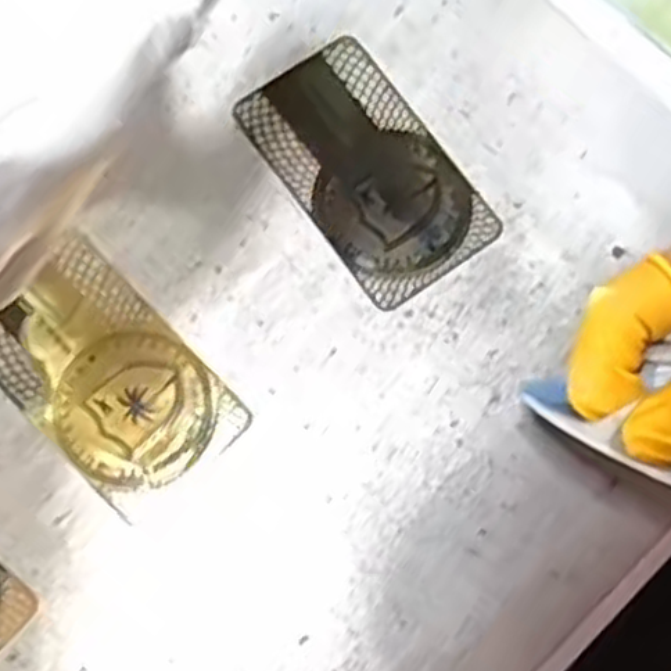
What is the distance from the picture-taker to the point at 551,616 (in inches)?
11.03

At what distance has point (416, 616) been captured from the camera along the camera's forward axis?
0.921 feet

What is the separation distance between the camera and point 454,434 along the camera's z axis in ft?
0.97

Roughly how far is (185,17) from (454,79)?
139 millimetres

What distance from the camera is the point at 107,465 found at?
295mm

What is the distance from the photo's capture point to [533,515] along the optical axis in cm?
28.9

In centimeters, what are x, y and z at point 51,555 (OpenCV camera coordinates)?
(-8.3, 6.4, 28.9)

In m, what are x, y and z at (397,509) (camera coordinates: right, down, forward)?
(0.018, 0.052, 0.290)

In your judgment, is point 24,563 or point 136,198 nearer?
point 24,563

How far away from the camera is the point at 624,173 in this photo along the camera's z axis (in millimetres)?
320

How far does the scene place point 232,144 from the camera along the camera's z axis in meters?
0.32

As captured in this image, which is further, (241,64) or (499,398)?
(241,64)

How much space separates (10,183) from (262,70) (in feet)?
0.51

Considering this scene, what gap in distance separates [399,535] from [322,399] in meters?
0.05

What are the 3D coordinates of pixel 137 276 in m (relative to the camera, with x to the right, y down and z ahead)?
(-0.062, -0.018, 0.311)

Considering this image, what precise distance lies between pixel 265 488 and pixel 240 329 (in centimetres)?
5.0

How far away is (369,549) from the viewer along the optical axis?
287 mm

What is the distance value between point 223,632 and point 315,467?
5.4 centimetres

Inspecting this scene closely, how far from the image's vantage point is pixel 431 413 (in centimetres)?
29.8

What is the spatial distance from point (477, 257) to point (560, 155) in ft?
0.15

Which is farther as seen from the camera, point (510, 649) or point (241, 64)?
point (241, 64)
